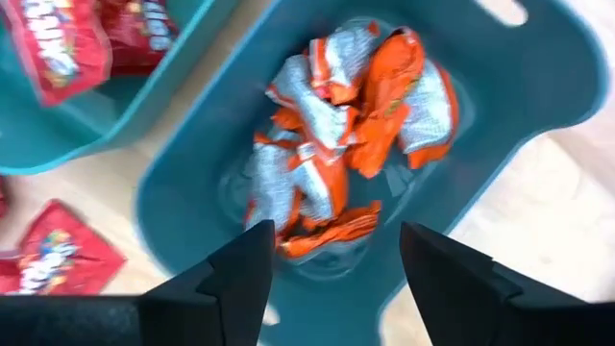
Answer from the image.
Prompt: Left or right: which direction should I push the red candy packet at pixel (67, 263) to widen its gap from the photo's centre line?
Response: left

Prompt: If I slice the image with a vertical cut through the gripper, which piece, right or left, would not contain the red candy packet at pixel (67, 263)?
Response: right

